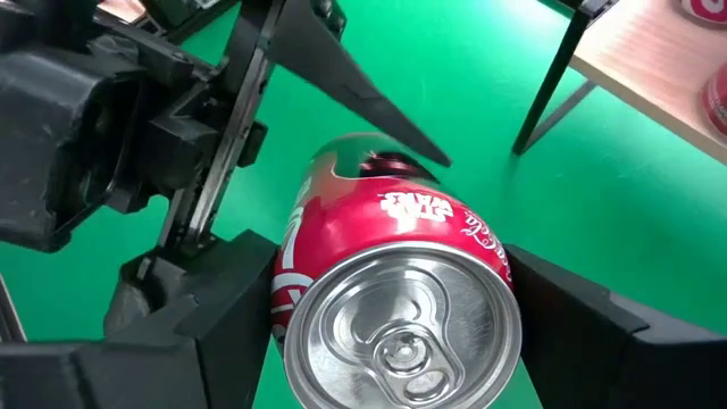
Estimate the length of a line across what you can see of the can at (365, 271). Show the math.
Physical span: about 5.6 cm
Edge pixels: (274, 271), (509, 271)
Apparent span = 509 - 274 = 235 px
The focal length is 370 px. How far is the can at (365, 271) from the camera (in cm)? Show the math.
Distance from the camera = focal length * physical span / apparent span = 370 * 5.6 / 235 = 8.8 cm
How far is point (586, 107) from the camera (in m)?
0.40
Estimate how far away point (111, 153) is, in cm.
11.7
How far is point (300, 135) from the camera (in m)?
0.44
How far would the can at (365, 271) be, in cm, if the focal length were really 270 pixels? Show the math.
Distance from the camera = focal length * physical span / apparent span = 270 * 5.6 / 235 = 6.4 cm
